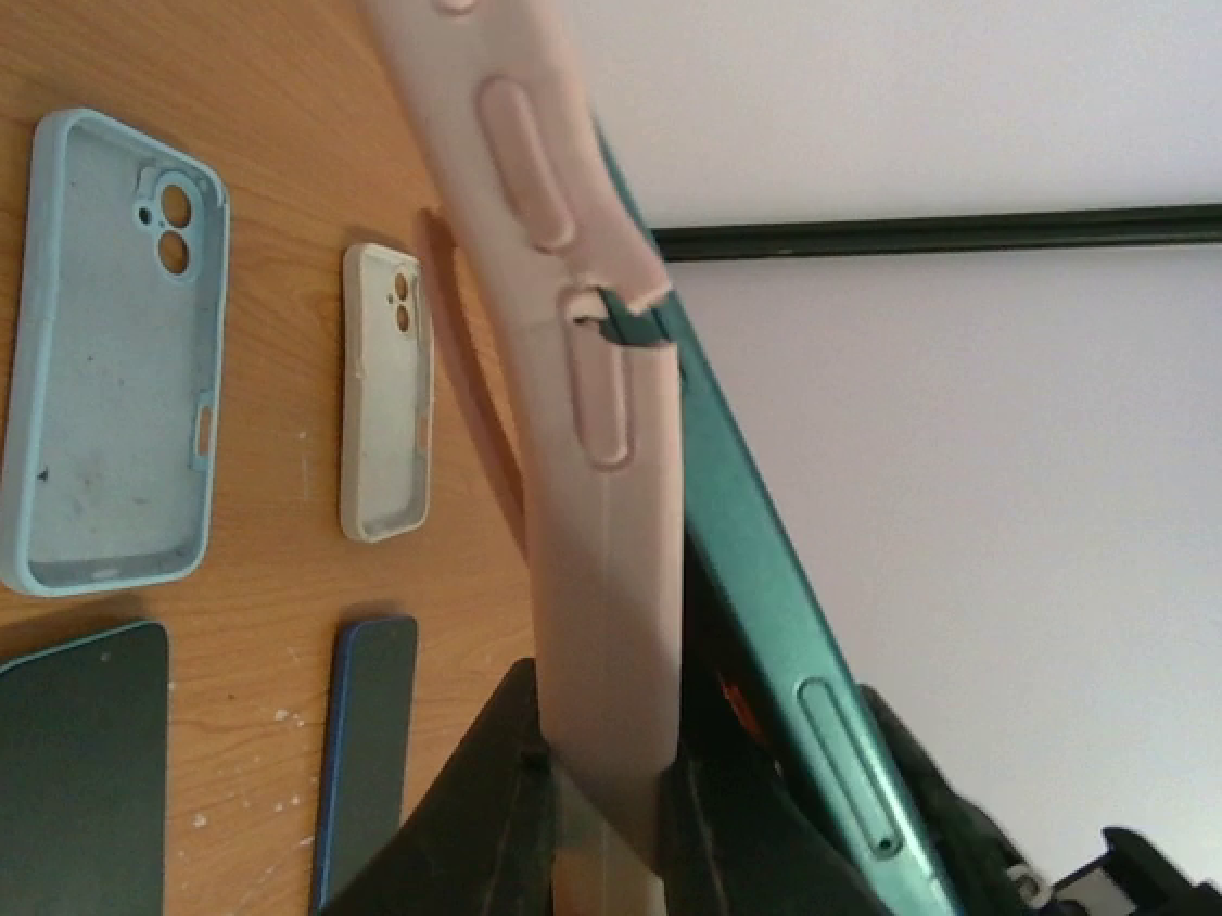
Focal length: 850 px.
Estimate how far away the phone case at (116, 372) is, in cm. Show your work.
Physical span ~ 15.2 cm
Endpoints: (95, 592), (140, 136)
Span in pixels = sqrt((140 - 95)**2 + (592 - 136)**2) = 458 px
Depth = focal length * physical span / span in pixels = 850 * 15.2 / 458 = 28.2 cm
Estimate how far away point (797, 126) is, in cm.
67.3
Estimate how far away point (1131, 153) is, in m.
0.683
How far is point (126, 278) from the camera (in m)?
0.285
